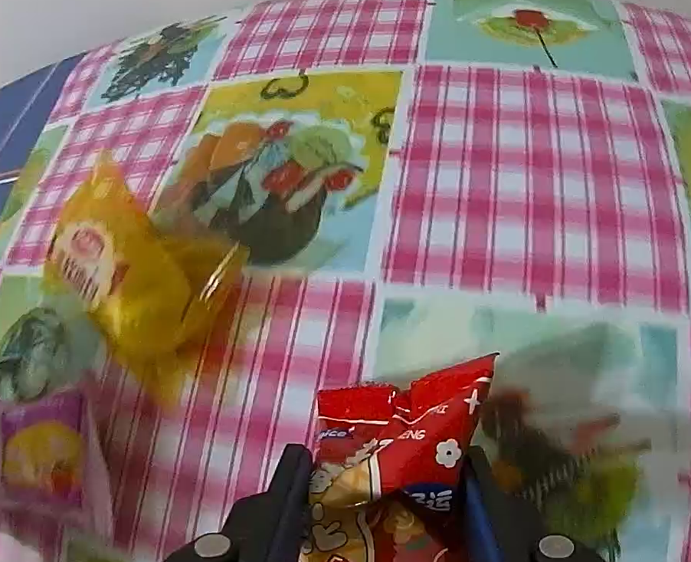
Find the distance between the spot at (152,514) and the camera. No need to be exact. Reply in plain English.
The distance between the lens and the spot at (152,514) is 6 in.
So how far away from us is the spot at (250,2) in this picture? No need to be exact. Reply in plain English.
The scene depth at the spot at (250,2) is 12 in.
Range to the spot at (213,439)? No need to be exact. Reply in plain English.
Relative to the camera, the spot at (213,439) sits at a depth of 7 in.
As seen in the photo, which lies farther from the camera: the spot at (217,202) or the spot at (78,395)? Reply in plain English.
Checking the spot at (217,202) against the spot at (78,395), the farther from the camera turns out to be the spot at (217,202).
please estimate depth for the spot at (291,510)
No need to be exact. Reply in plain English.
The spot at (291,510) sits 3 in from the camera.
